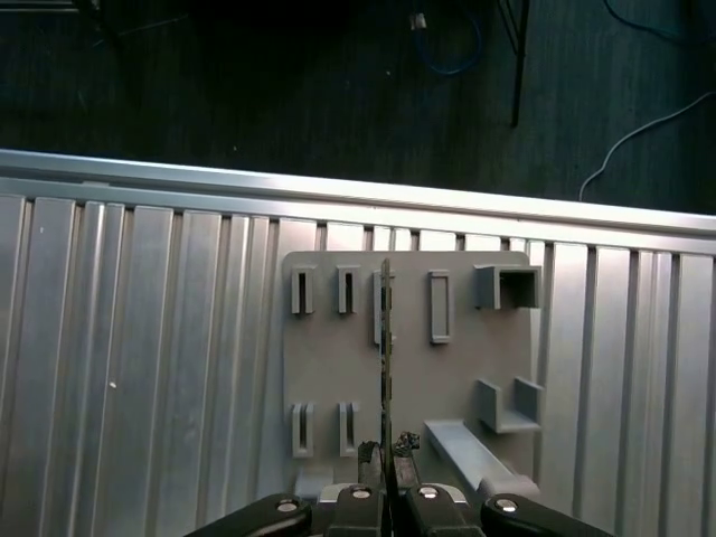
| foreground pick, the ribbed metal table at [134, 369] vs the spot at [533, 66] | ribbed metal table at [134, 369] |
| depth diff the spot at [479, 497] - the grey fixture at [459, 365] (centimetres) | -12.9 |
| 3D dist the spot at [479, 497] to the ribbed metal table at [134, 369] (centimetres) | 27.7 |
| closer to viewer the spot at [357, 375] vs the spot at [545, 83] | spot at [357, 375] |
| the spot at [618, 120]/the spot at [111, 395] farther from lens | spot at [618, 120] |
